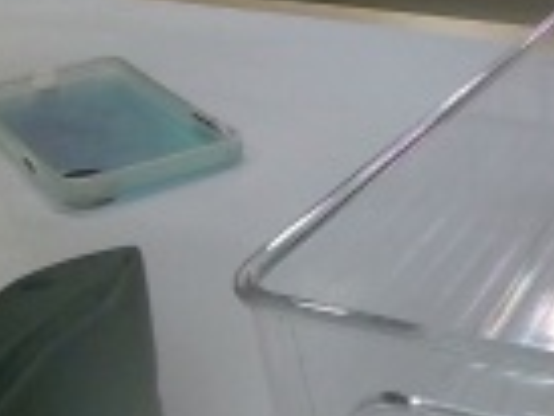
the case @ 103,131 distance from viewpoint (mm): 416
pixel 471,365 distance from viewpoint (mm): 128
pixel 499,232 distance from viewpoint (mm): 251
pixel 341,127 distance from viewpoint (mm): 397
pixel 434,240 distance from viewpoint (mm): 212
pixel 382,288 distance from viewpoint (mm): 192
distance camera to pixel 543,353 (mm): 120
estimated depth of pixel 515,22 (mm): 1603
